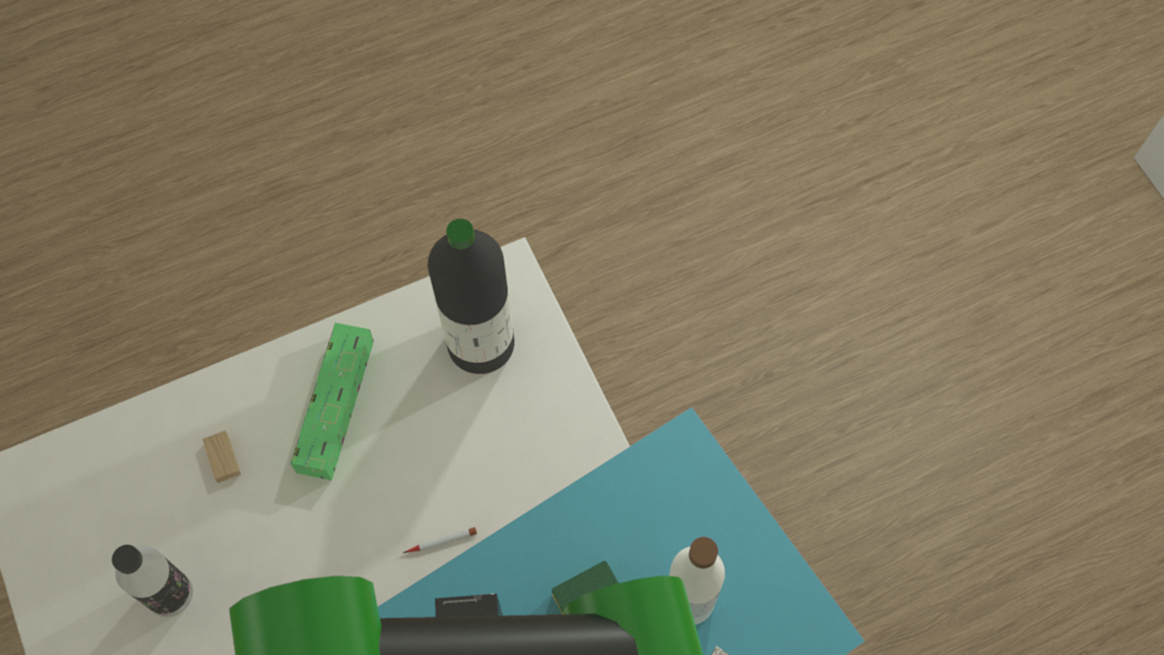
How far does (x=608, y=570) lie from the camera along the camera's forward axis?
1630 mm

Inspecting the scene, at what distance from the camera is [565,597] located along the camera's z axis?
5.306 ft

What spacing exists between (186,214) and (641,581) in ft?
6.119

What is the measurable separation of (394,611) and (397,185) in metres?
1.179

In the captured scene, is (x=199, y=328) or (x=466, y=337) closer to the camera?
(x=466, y=337)

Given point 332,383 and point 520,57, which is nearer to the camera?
point 332,383

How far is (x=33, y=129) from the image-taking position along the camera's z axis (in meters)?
2.695

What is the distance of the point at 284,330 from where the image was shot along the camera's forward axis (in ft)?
8.256

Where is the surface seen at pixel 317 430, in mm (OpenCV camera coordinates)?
(-327, 127, 1691)

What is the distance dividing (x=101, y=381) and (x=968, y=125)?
1712 millimetres

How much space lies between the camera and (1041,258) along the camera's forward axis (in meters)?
2.567

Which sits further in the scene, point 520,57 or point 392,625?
point 520,57

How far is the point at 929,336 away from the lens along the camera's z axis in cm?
250.4

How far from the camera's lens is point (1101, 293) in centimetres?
253.6

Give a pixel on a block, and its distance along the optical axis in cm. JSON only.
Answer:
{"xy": [221, 456], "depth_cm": 170.3}

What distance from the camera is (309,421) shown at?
1.696 m

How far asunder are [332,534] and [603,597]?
775mm

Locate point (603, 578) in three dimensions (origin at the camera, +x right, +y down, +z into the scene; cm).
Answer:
(2.5, 29.9, 162.6)
